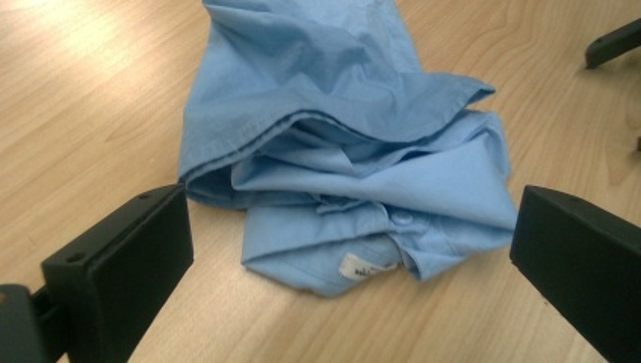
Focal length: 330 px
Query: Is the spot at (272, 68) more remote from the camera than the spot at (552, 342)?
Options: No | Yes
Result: Yes
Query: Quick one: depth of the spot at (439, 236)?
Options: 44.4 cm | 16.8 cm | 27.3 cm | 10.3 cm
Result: 16.8 cm
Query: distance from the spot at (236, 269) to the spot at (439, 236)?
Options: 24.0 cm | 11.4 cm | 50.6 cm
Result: 11.4 cm
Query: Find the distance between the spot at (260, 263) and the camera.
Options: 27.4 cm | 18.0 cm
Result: 18.0 cm
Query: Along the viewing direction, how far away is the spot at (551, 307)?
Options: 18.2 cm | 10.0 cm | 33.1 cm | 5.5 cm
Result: 18.2 cm
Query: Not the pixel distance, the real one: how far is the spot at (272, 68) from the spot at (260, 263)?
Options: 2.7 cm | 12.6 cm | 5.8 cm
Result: 12.6 cm
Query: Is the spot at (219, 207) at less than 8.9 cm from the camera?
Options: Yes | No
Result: No
